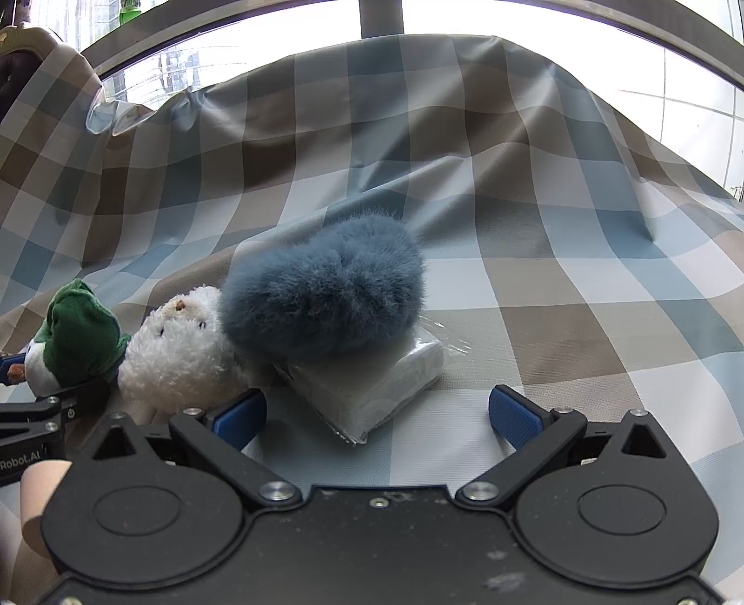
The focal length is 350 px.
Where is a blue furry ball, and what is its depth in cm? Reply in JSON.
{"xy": [344, 291], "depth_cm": 12.1}
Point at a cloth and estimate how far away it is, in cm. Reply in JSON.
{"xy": [585, 261], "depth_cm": 23.7}
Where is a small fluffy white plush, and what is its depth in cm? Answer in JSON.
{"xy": [182, 362], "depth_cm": 13.2}
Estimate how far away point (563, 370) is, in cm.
15.5
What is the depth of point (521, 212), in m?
0.272
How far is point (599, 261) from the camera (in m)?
0.236
